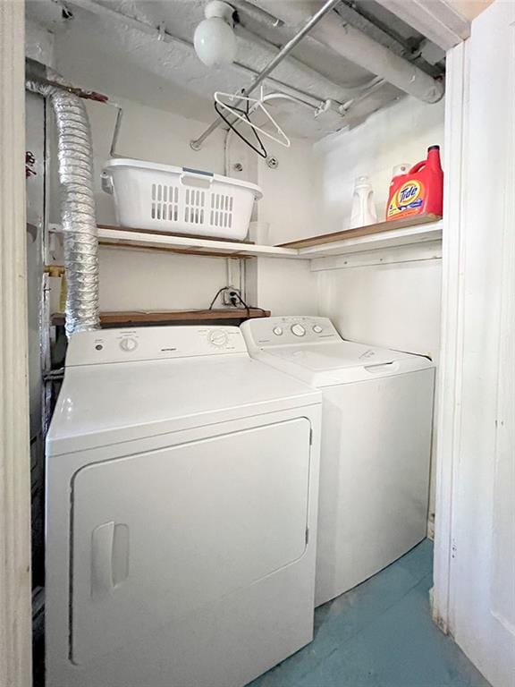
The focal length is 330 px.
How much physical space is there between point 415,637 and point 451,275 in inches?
53.3

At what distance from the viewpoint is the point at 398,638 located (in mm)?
1238

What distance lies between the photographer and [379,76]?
144 centimetres

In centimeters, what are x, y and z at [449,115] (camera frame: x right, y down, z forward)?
(68, -80, 116)

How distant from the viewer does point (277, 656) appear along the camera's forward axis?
1149 millimetres

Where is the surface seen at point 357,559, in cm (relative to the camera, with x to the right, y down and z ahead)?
(44, 95, 144)

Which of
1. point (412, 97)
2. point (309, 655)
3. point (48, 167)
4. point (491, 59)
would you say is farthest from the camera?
point (412, 97)

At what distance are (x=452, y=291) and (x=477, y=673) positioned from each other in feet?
4.25

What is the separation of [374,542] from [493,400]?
87 cm

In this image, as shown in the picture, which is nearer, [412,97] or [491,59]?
[491,59]

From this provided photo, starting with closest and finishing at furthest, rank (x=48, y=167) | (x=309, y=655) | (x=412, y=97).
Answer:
(x=309, y=655)
(x=48, y=167)
(x=412, y=97)

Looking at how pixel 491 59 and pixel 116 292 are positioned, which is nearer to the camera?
pixel 491 59

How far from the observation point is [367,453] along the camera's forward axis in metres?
1.40

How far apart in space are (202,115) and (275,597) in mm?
2451

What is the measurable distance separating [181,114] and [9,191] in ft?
5.99

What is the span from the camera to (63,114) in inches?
51.6

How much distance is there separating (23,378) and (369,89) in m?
2.02

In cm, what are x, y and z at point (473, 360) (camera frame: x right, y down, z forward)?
(73, 6, 111)

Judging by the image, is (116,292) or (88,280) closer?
(88,280)

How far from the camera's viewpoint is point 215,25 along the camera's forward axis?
46.4 inches

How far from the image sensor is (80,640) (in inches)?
32.5

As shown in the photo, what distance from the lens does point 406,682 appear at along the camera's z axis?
1.09 m

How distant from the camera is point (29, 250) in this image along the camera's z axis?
1325mm
